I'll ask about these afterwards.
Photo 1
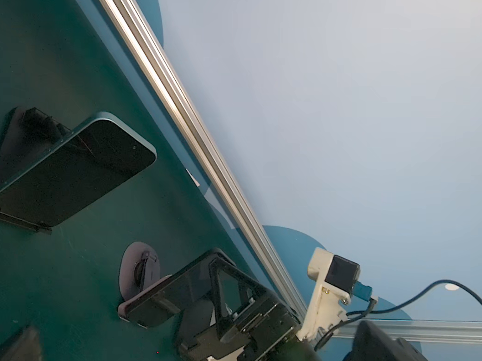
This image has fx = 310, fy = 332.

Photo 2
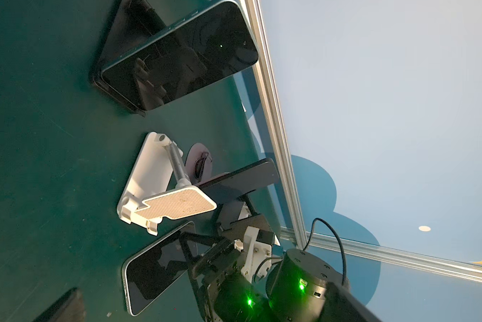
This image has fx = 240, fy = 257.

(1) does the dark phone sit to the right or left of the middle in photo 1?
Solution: left
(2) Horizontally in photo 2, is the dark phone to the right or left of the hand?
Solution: left
